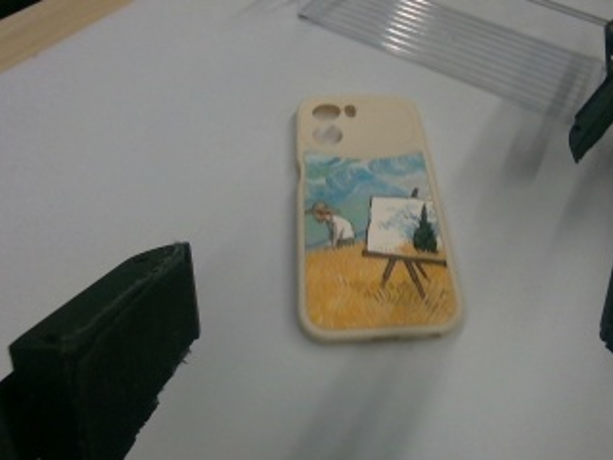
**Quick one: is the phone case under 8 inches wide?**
Yes

